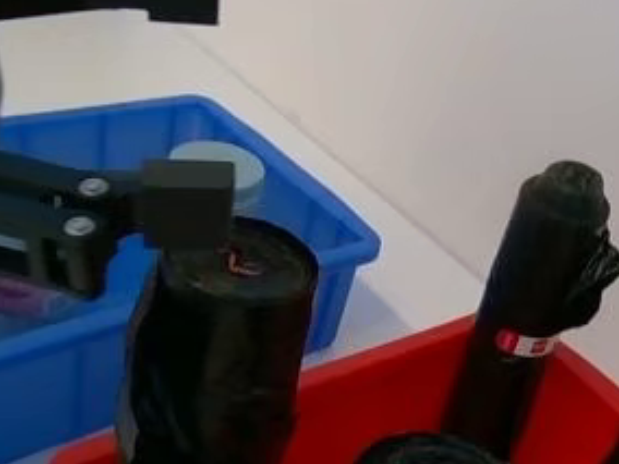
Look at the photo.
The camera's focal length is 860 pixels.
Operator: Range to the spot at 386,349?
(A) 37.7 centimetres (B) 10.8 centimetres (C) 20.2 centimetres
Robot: A
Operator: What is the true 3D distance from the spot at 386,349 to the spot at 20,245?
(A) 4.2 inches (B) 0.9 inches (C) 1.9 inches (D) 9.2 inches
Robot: D
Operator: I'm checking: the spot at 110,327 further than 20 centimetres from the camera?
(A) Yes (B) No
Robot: A
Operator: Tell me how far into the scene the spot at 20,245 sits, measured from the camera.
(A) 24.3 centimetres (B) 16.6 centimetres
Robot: B
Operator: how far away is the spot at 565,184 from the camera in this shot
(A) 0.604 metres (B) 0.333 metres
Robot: B
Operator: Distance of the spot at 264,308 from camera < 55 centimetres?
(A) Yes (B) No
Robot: A
